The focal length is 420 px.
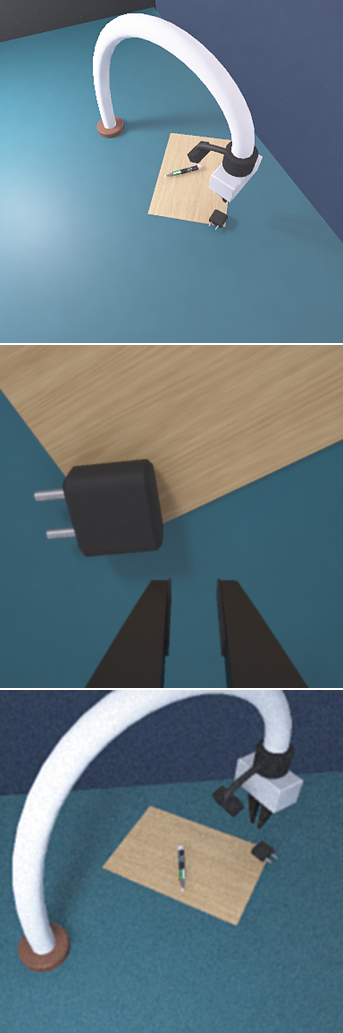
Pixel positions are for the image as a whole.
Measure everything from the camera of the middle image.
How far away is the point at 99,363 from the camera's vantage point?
0.163 m

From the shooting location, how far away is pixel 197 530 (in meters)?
0.200

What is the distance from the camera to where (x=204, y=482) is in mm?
186

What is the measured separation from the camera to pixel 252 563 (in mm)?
208

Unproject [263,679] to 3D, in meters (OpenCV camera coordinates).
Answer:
(0.021, 0.037, 0.096)

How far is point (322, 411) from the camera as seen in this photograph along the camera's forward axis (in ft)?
0.549

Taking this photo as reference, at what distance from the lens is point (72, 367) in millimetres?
164

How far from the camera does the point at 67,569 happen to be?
21.5cm

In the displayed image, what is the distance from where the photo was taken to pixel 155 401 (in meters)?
0.169

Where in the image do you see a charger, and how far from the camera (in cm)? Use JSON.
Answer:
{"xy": [110, 507], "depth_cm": 17.1}
